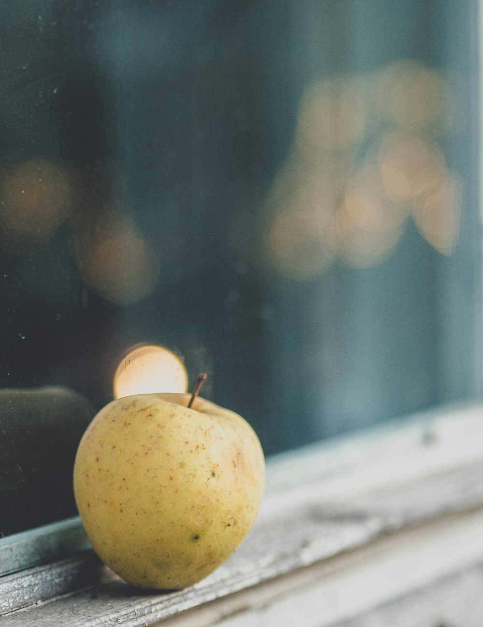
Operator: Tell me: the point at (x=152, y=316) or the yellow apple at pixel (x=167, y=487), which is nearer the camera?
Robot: the yellow apple at pixel (x=167, y=487)
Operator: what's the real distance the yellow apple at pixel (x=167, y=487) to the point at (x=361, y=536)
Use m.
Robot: 0.147 m
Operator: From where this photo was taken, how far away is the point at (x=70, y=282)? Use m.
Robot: 0.435 m
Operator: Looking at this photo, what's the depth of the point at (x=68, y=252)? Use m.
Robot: 0.433 m
